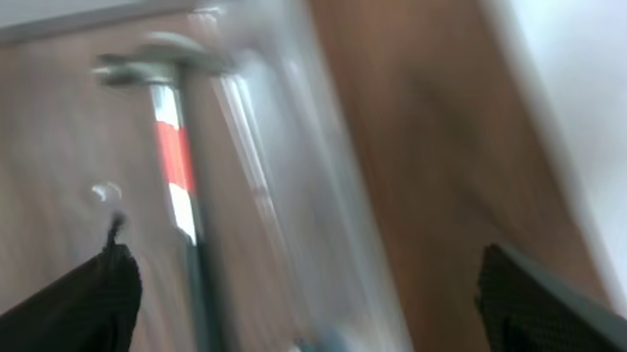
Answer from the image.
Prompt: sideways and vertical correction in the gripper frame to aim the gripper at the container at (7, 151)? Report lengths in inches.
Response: left 5.9 inches, down 1.6 inches

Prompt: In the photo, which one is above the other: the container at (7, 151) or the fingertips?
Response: the container at (7, 151)

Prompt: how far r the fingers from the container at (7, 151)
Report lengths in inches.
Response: roughly 7.9 inches

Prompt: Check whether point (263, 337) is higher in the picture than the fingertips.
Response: no

